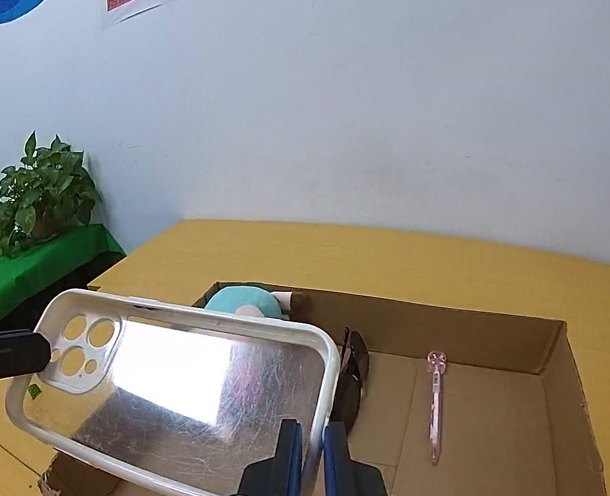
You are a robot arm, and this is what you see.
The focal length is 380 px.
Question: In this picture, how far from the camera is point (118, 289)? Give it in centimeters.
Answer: 70.0 cm

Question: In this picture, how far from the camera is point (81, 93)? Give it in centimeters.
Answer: 99.1 cm

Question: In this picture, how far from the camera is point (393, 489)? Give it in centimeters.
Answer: 27.9 cm

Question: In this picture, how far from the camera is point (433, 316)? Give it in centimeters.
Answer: 41.6 cm

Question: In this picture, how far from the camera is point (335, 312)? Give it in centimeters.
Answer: 45.6 cm

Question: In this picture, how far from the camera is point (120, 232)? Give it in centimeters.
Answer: 116.7 cm

